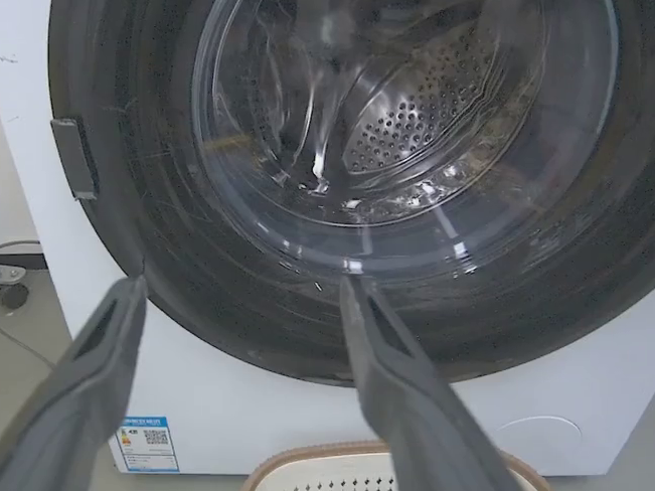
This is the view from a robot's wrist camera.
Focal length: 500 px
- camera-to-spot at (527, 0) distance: 376 mm.
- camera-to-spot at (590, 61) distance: 383 mm.
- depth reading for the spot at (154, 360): 483 mm.
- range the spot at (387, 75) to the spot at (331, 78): 45 mm.
